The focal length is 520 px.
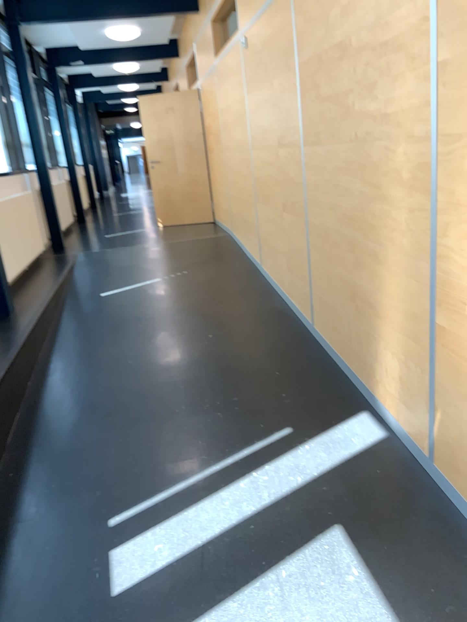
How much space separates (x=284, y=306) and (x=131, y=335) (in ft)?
4.31

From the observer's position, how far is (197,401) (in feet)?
10.3

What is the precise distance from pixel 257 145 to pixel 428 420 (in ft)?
9.81

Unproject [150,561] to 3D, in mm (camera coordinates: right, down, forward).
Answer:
(-322, 1014, 2055)

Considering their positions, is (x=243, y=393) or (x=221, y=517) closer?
(x=221, y=517)

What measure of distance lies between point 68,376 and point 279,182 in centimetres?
216

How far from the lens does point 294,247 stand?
3.94 meters

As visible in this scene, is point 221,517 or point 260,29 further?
point 260,29

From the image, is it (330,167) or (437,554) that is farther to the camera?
(330,167)

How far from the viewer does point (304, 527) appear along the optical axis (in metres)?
2.14

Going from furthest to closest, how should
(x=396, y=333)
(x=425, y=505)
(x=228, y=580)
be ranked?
(x=396, y=333)
(x=425, y=505)
(x=228, y=580)

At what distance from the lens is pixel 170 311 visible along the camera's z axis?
4.57 meters

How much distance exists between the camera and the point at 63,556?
6.94ft

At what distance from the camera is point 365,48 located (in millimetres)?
2389

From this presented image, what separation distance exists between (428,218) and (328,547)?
134 cm

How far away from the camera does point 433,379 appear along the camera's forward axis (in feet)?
7.19

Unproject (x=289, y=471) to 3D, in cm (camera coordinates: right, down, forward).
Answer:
(27, 80, 248)

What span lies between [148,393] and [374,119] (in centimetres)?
204

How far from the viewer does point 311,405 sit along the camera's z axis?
9.78 ft

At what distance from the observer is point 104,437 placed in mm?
2863

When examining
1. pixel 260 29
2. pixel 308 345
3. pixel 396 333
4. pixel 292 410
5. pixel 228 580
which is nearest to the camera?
pixel 228 580

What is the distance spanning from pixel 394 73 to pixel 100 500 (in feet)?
7.45

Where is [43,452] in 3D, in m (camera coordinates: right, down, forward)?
(-1.01, 0.79, 2.79)
